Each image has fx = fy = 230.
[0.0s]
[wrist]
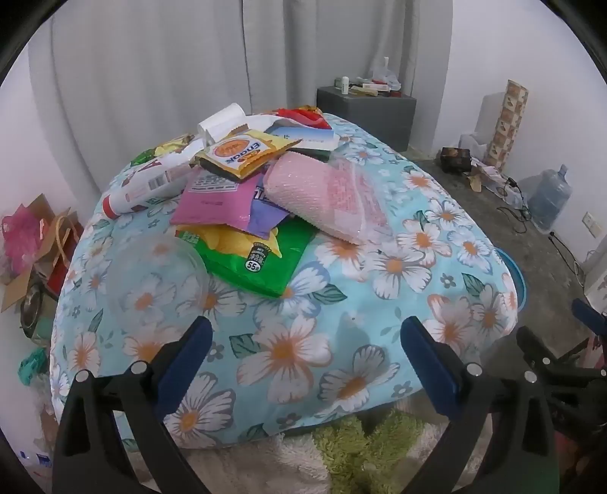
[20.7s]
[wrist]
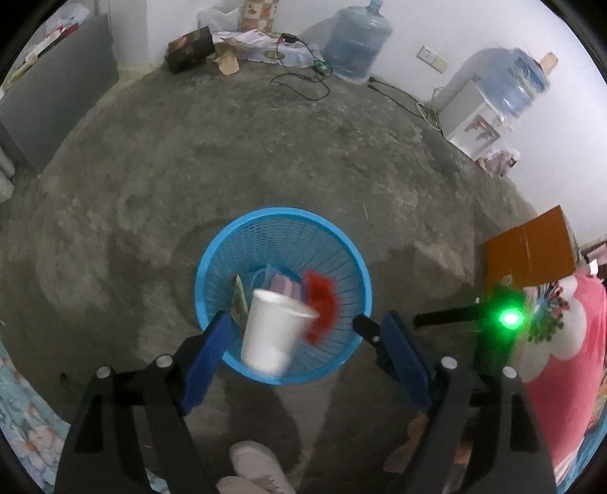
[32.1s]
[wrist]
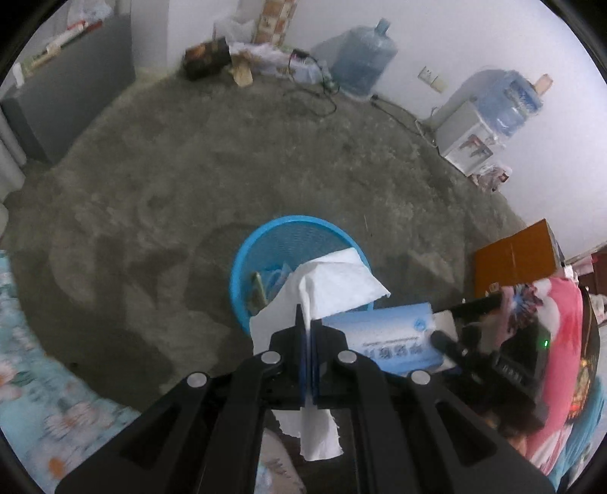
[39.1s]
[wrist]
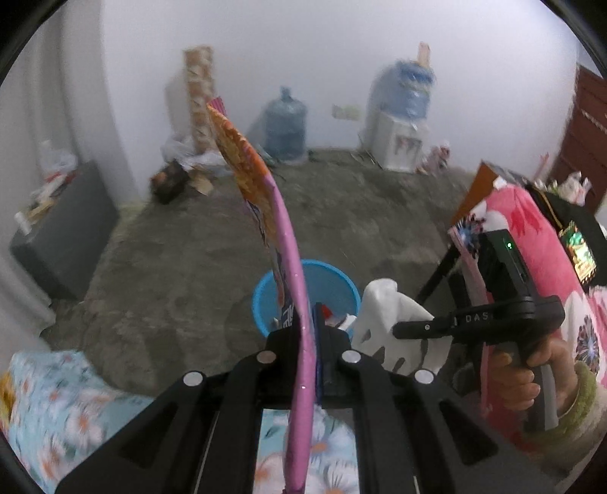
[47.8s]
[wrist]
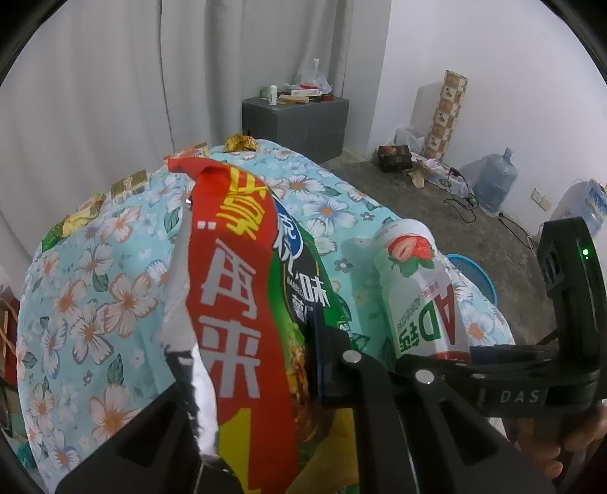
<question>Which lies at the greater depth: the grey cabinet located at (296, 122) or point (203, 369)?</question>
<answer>the grey cabinet located at (296, 122)</answer>
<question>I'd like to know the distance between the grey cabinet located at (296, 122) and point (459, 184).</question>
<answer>1.118 metres</answer>
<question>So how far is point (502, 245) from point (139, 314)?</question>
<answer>1.640 metres</answer>
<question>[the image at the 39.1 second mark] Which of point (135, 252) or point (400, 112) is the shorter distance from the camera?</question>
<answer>point (135, 252)</answer>
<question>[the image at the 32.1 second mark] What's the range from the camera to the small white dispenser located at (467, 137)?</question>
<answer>0.933 metres</answer>
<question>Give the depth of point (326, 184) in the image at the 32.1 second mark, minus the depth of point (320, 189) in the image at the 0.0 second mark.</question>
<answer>0.566 metres</answer>
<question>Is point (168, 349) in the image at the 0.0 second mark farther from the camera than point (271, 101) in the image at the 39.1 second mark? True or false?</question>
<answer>false</answer>
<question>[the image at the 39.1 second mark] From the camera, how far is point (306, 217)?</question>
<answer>1.081 metres</answer>
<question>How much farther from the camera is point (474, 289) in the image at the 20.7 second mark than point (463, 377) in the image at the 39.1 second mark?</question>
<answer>0.147 metres</answer>
